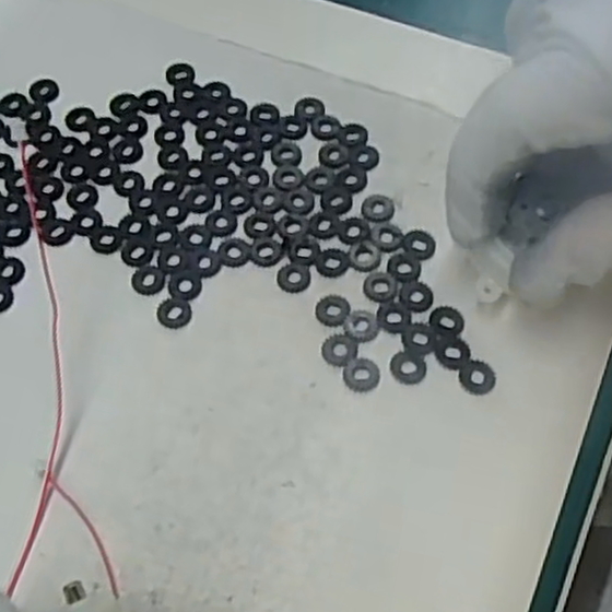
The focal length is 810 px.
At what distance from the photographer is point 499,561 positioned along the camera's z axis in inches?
8.55

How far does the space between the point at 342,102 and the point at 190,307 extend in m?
0.10

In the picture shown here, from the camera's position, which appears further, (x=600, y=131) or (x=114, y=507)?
(x=114, y=507)

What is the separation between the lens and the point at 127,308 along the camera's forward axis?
254mm

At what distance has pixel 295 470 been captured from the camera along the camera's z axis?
0.747 ft

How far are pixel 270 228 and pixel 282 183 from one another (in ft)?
0.06

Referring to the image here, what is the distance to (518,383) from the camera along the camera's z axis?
24.0 centimetres

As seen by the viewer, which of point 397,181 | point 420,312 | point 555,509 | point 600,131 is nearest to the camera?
point 600,131

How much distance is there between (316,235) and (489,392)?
0.246 ft

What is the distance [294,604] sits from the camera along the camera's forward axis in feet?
0.69

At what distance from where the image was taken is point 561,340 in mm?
243

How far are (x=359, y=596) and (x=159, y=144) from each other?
0.544ft

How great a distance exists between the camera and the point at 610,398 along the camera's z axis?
0.773 ft

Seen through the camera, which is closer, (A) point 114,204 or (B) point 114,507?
(B) point 114,507

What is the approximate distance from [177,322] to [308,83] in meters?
0.11

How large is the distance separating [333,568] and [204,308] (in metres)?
0.09

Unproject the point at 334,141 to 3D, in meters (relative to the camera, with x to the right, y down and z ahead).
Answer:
(0.010, -0.057, 0.285)

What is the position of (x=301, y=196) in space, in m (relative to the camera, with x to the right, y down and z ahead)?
(-0.002, -0.037, 0.274)

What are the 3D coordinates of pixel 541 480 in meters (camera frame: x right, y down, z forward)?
(0.065, 0.048, 0.226)

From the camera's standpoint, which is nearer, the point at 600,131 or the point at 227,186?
the point at 600,131

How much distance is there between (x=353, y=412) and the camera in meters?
0.24

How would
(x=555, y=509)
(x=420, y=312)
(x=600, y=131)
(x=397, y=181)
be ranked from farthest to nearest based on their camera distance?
(x=397, y=181) > (x=420, y=312) > (x=555, y=509) > (x=600, y=131)

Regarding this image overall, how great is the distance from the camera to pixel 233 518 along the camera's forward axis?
0.22 metres
